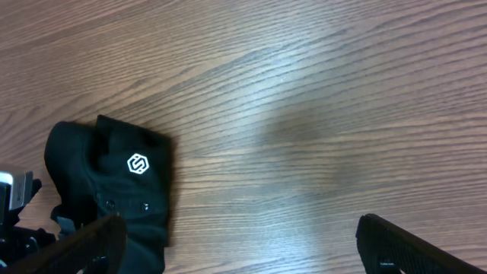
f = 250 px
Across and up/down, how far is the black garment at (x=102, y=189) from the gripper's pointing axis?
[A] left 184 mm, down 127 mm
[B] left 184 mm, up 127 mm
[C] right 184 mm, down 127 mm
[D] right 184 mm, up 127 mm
A
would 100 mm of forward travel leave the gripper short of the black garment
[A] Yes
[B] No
A
